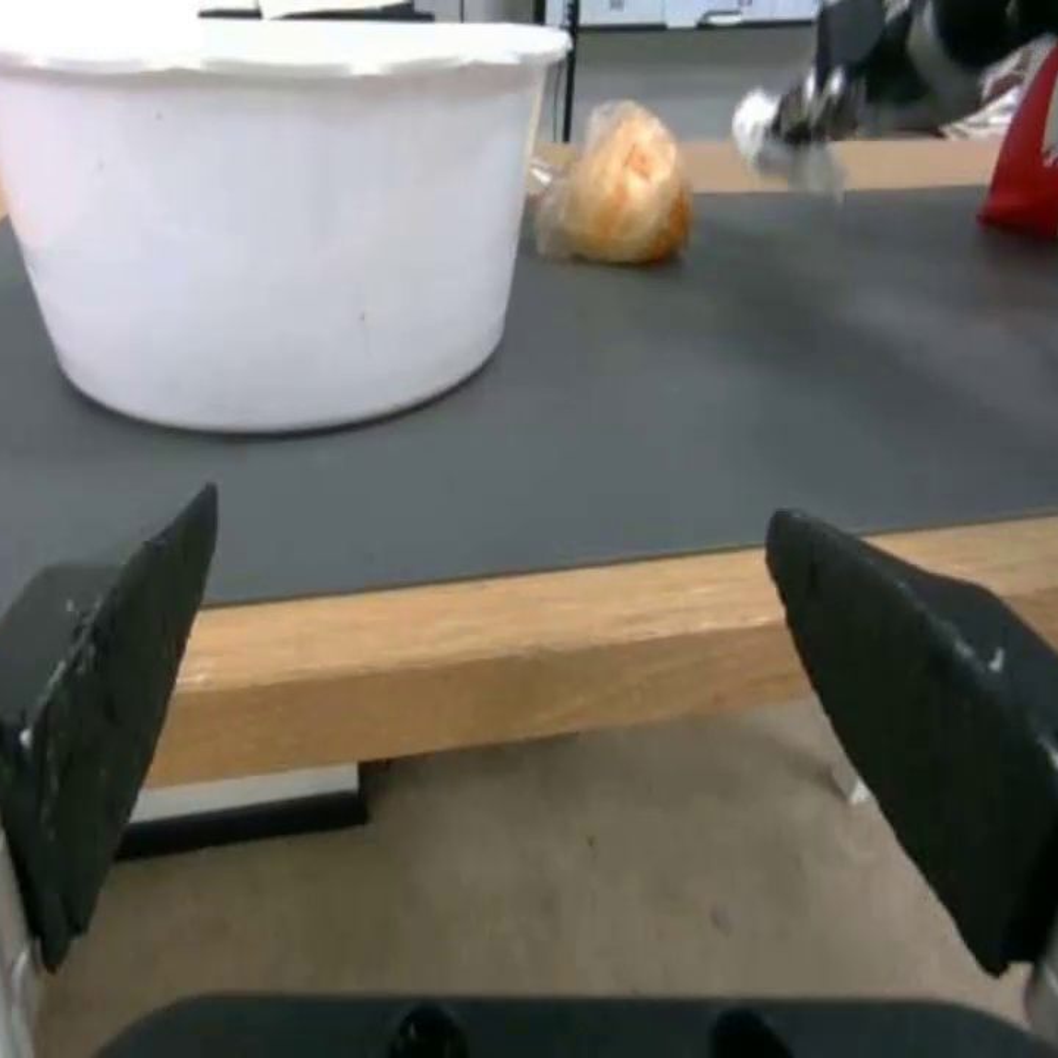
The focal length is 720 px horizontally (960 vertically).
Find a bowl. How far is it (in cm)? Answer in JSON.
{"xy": [259, 221], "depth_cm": 21.6}
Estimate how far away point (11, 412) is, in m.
0.270
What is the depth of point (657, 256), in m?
0.414
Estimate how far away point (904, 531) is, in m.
0.229
